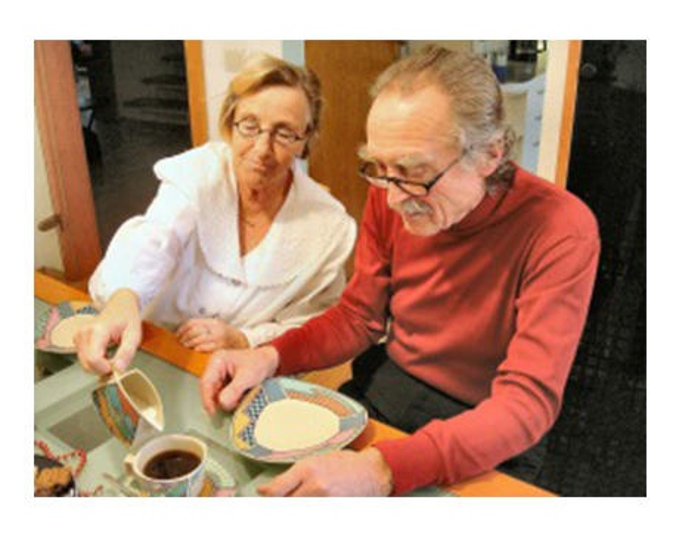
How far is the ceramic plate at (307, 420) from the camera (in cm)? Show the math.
Edge pixels: (231, 420), (369, 420)
Actual size ≈ 18.5 cm
Size in pixels = 369 − 231 = 138 px
Focal length ≈ 600 px
Depth = focal length × actual size / size in pixels = 600 × 18.5 / 138 = 80.4 cm
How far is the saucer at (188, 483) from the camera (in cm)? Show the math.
Edge pixels: (125, 479), (234, 481)
Actual size ≈ 12.9 cm
Size in pixels = √((234 − 125)² + (481 − 479)²) = 109 px
Depth = focal length × actual size / size in pixels = 600 × 12.9 / 109 = 71.0 cm
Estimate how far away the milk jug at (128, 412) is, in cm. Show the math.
Edge pixels: (110, 376), (148, 439)
Actual size ≈ 8.7 cm
Size in pixels = √((148 − 110)² + (439 − 376)²) = 74 px
Depth = focal length × actual size / size in pixels = 600 × 8.7 / 74 = 70.5 cm
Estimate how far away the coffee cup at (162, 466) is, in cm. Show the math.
Edge pixels: (125, 460), (207, 460)
Actual size ≈ 9.3 cm
Size in pixels = 207 − 125 = 82 px
Depth = focal length × actual size / size in pixels = 600 × 9.3 / 82 = 68.0 cm
